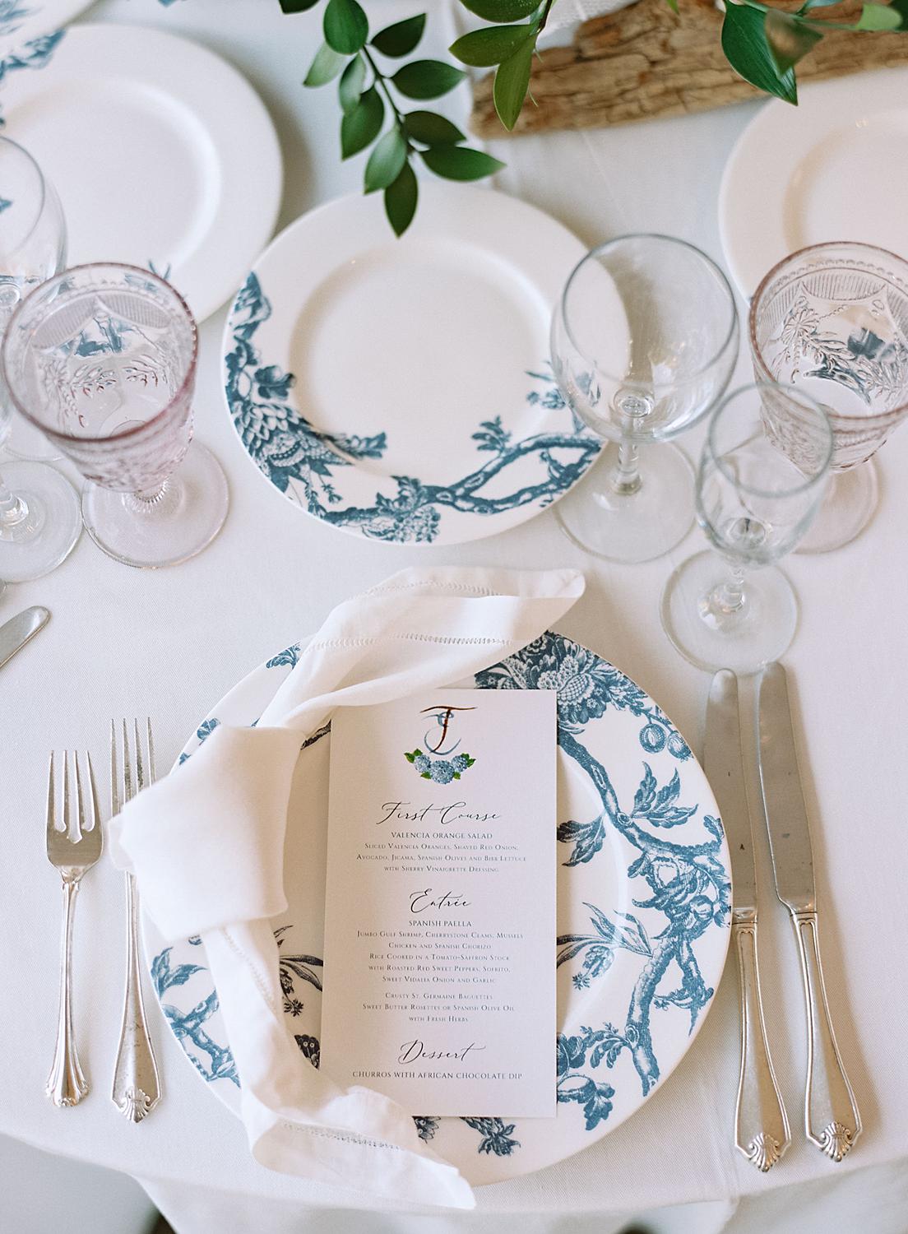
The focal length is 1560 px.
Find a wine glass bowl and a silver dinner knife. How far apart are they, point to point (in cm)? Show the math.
Wine glass bowl: at (641, 385), depth ≈ 75.8 cm
Silver dinner knife: at (801, 905), depth ≈ 71.2 cm
Gap in the image plane ≈ 25.4 cm
Depth gap = 75.8 - 71.2 = 4.6 cm
Straight-line distance = √(gap in the image plane² + depth gap²) = √(25.4² + 4.6²) = 25.8 cm
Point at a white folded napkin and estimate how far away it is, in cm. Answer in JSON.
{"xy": [243, 858], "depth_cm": 68.1}
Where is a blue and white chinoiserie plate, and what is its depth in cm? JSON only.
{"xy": [604, 910], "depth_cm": 71.0}
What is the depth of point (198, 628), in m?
0.78
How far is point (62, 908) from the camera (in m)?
0.73
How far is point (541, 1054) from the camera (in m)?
0.69
